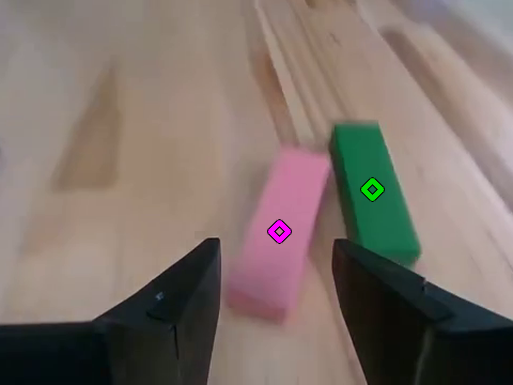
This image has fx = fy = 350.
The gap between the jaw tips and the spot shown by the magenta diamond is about 1.0 inches.
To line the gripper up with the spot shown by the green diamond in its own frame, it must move 0.2 inches up.
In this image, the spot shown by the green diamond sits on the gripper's right.
